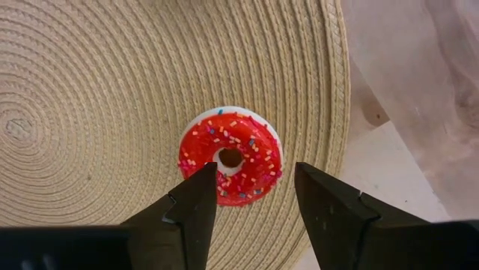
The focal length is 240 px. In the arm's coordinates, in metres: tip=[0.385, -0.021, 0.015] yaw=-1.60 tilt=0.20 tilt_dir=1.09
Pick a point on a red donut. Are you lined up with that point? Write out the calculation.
Red donut: pixel (230, 155)
Where the gripper would land: (261, 175)
Offset right in the image ≈ -0.015 m
Offset up in the image ≈ 0.007 m
Image right, in the arm's axes = (cos(yaw), sin(yaw)) = (cos(-1.60), sin(-1.60)) = (-0.029, -1.000)
Image up, in the arm's axes = (-sin(yaw), cos(yaw)) = (1.000, -0.029)
Move = offset right × image right + offset up × image up = -0.015 × (-0.029, -1.000) + 0.007 × (1.000, -0.029) = (0.007, 0.015) m
New position = tip + move = (0.385, -0.021) + (0.007, 0.015) = (0.392, -0.006) m
Distance to move = √(0.007² + 0.015²) = 0.017 m
Lined up (within 0.02 m)? 0.017 < 0.02, so yes
